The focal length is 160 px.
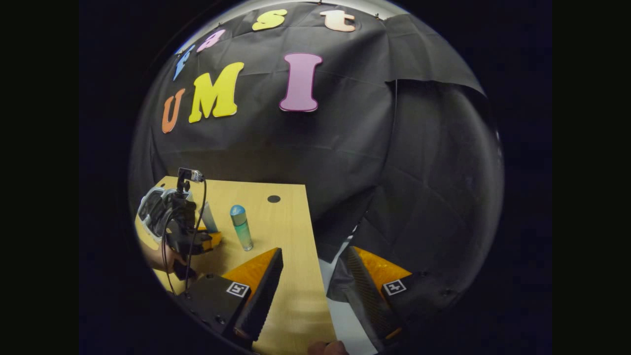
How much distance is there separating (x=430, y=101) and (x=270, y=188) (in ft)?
2.986

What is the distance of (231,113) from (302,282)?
82.5 cm

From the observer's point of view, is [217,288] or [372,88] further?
[372,88]

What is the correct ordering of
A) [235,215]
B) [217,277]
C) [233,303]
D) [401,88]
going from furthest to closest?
1. [401,88]
2. [235,215]
3. [217,277]
4. [233,303]

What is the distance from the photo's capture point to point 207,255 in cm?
36.8

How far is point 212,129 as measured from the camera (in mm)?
638

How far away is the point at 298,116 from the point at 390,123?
0.485 metres

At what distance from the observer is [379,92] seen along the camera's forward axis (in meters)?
0.629

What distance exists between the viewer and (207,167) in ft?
2.438

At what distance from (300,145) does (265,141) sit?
0.170m

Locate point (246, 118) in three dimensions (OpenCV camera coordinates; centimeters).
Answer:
(-30.6, -39.3, 63.6)

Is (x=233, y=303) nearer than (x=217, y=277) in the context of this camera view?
Yes

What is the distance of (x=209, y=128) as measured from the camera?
2.079ft

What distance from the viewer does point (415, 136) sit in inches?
23.85

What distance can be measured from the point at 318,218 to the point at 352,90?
2.784 feet

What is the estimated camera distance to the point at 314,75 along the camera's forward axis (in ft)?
1.800

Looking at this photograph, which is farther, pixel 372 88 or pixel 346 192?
pixel 346 192

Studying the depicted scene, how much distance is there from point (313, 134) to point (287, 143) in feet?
0.435

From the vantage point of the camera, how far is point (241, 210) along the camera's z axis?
13.94 inches

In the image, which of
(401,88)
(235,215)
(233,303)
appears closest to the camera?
(233,303)

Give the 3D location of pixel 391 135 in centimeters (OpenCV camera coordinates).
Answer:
(43.6, -35.8, 76.9)

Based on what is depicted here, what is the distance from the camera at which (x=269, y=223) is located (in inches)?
21.79

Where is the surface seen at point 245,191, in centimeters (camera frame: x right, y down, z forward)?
(-32.5, -0.8, 73.5)
